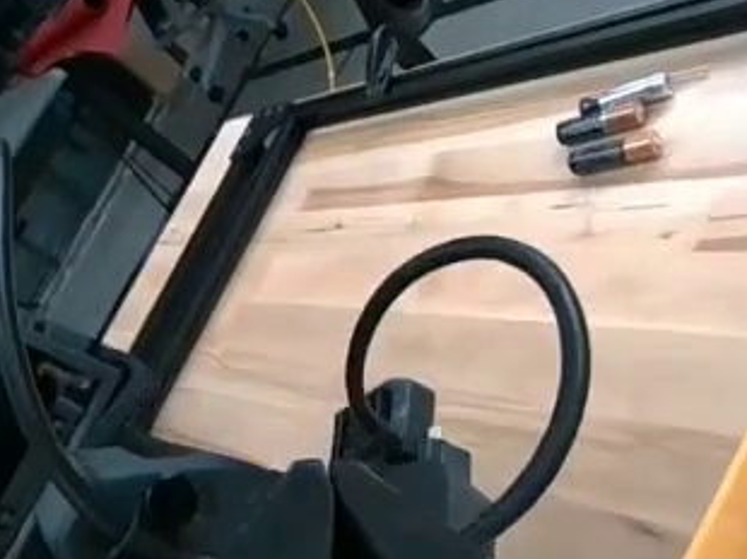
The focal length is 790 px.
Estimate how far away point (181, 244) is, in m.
0.785
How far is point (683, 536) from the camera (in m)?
0.315
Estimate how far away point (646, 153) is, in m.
0.421
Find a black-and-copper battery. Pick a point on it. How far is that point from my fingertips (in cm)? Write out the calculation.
Where the fingertips would meet: pixel (339, 492), depth ~ 10.9 cm
Black-and-copper battery: pixel (620, 153), depth ~ 43.2 cm
Ahead = object depth - fingertip depth = 43.2 - 10.9 = 32.3 cm
Right of the fingertips ~ 18.7 cm
Down from the fingertips ~ -13.3 cm
Distance = sqrt(ahead**2 + right**2 + down**2) = sqrt(32.3**2 + 18.7**2 + (-13.3)**2) = 39.6 cm
